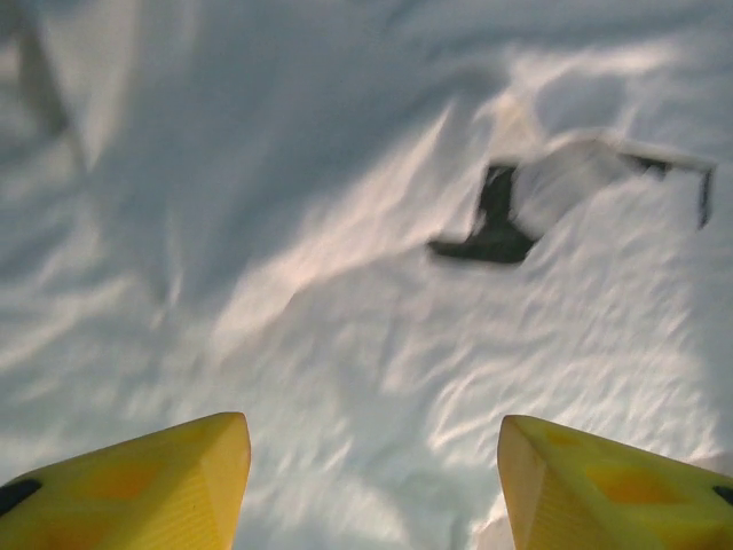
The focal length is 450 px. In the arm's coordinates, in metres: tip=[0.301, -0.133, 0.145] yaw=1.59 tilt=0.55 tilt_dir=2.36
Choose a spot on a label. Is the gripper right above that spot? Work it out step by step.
Label: pixel (495, 224)
Going straight down, the gripper lands at: (263, 322)
Offset right in the image ≈ 0.131 m
Offset up in the image ≈ 0.047 m
Image right, in the arm's axes = (cos(yaw), sin(yaw)) = (cos(1.59), sin(1.59)) = (-0.019, 1.000)
Image up, in the arm's axes = (-sin(yaw), cos(yaw)) = (-1.000, -0.019)
Move = offset right × image right + offset up × image up = 0.131 × (-0.019, 1.000) + 0.047 × (-1.000, -0.019) = (-0.049, 0.130) m
Goal = tip + move = (0.301, -0.133) + (-0.049, 0.130) = (0.252, -0.003) m
Length of the move = √((-0.049)² + 0.130²) = 0.139 m
Lined up (within 0.02 m)? 0.139 ≥ 0.02, so no
